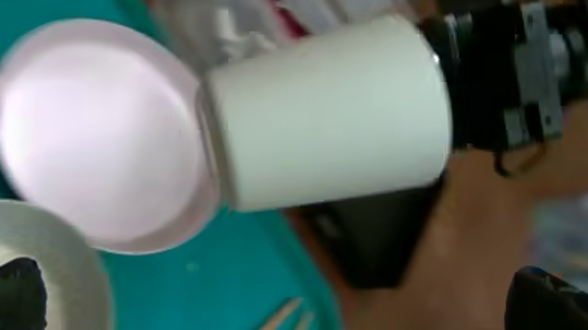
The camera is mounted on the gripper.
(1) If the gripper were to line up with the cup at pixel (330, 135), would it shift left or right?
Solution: right
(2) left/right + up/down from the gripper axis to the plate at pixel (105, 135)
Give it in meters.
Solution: 0.131 meters to the left, then 0.104 meters down
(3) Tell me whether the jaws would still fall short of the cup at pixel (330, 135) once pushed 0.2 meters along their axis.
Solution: no
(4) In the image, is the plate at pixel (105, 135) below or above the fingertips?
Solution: above
